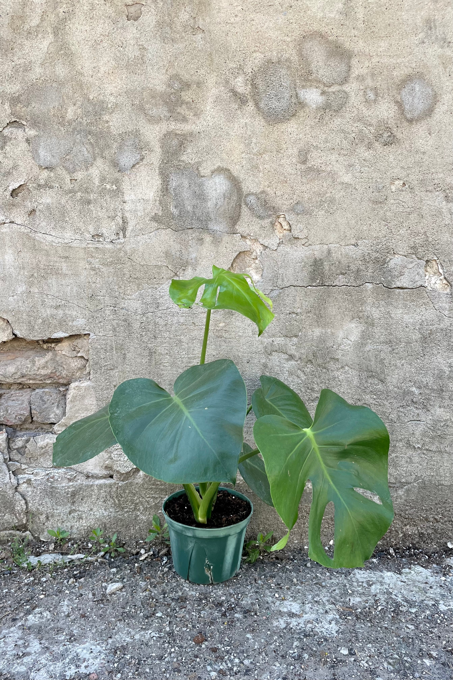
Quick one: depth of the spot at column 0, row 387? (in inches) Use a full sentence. The depth at the spot at column 0, row 387 is 46.5 in.
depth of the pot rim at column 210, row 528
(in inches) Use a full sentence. The depth at the pot rim at column 210, row 528 is 40.3 in.
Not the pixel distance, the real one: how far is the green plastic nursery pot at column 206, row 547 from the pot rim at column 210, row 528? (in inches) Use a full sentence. The actual distance between the green plastic nursery pot at column 206, row 547 and the pot rim at column 210, row 528 is close to 1.4 in.
